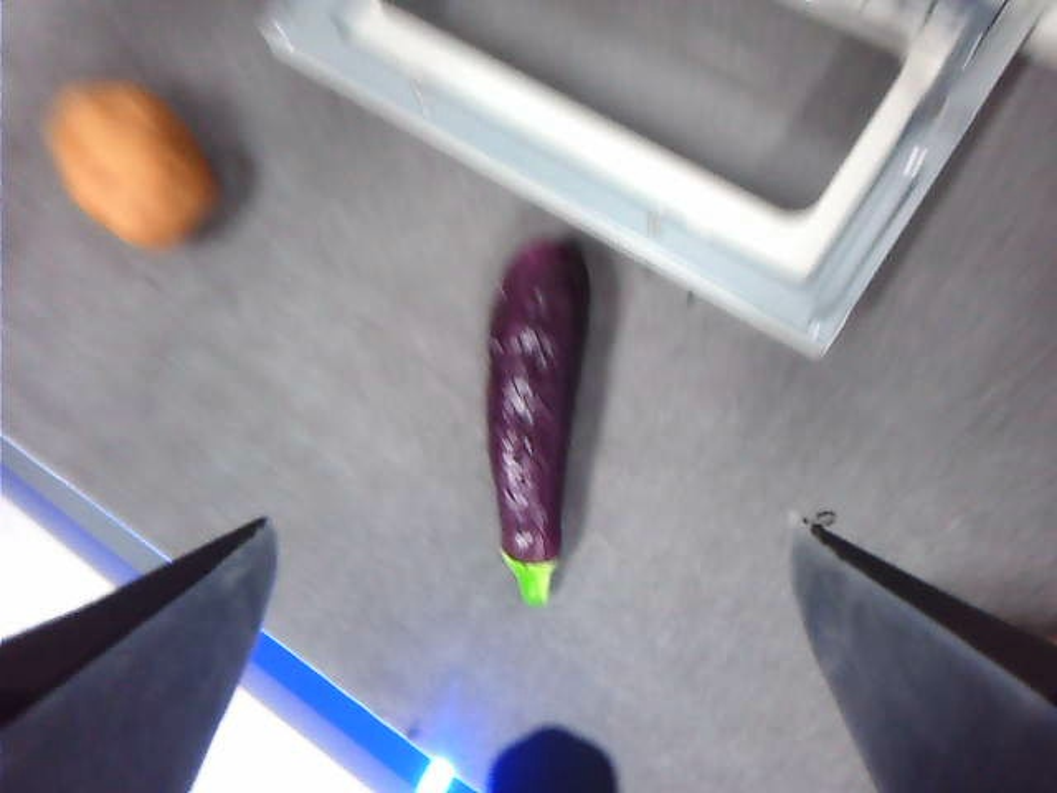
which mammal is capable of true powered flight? the bat
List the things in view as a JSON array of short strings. ["purple eggplant", "orange-brown oval object", "clear and white rectangular frame or container", "two dark gripper fingers", "grey surface", "blue light"]
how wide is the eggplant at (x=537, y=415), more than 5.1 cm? no
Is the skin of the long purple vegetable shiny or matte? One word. shiny
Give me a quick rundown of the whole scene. A purple eggplant with a green stem lies on a grey surface between two dark gripper fingers. An orange-brown oval object sits at the upper left, and part of a clear and white rectangular frame or container is at the top right. A bright white area with a blue edge and a blue light shows at the lower left, and the image is a bit blurry.
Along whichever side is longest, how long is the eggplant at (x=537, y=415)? 14.9 cm
